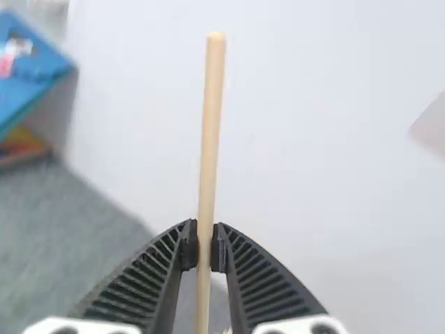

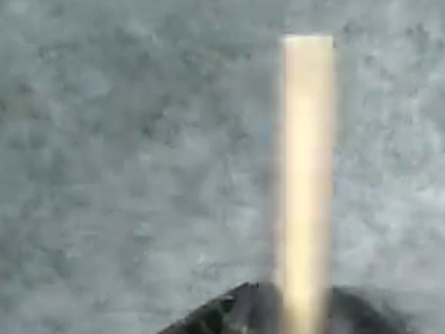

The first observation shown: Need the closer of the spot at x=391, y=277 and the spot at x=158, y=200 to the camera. spot at x=391, y=277
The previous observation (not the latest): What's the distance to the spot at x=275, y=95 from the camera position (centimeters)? 39.7
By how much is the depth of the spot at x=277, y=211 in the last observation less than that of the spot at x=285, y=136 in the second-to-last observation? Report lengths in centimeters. 28.8
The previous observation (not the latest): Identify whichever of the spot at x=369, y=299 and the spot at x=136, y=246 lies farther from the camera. spot at x=136, y=246
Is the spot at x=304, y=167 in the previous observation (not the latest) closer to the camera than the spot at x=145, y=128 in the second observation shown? No
